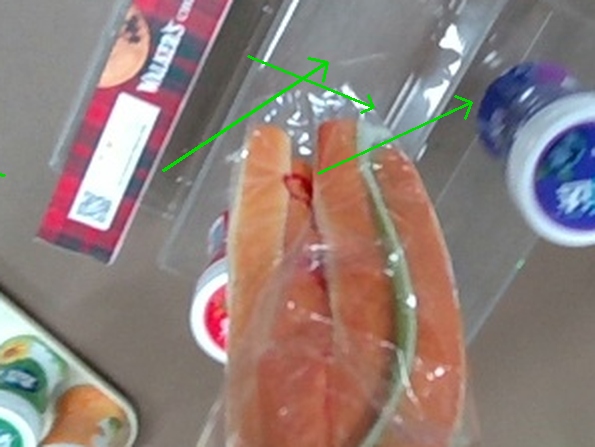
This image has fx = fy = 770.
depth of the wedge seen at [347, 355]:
13.3 centimeters.
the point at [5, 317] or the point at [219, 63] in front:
The point at [219, 63].
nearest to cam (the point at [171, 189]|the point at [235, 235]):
The point at [235, 235].
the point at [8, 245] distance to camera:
54.2 centimeters.
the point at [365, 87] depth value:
48.9 centimeters.
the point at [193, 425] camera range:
60.4 centimeters.
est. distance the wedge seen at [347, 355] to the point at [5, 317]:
47.8 centimeters.
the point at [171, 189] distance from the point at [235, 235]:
36.0 centimeters.
